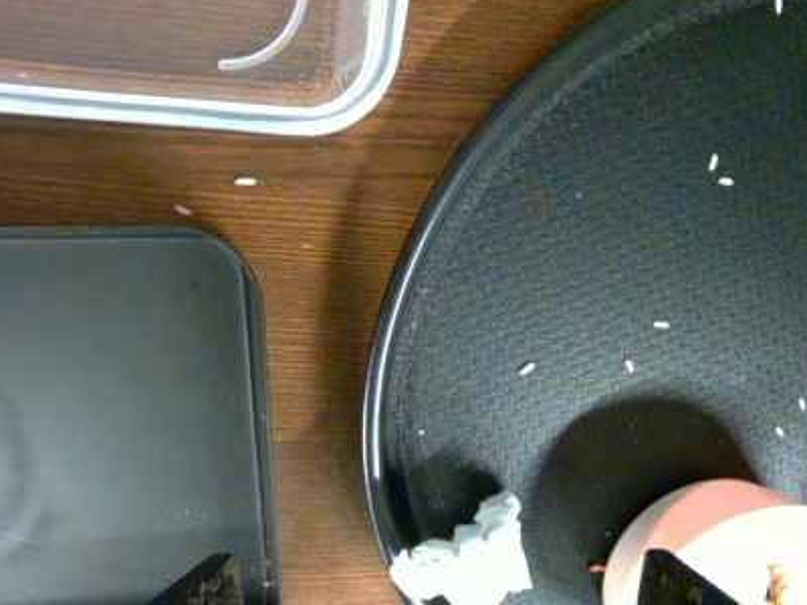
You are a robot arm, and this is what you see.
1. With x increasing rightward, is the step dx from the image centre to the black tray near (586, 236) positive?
Yes.
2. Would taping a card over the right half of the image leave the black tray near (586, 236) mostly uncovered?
No.
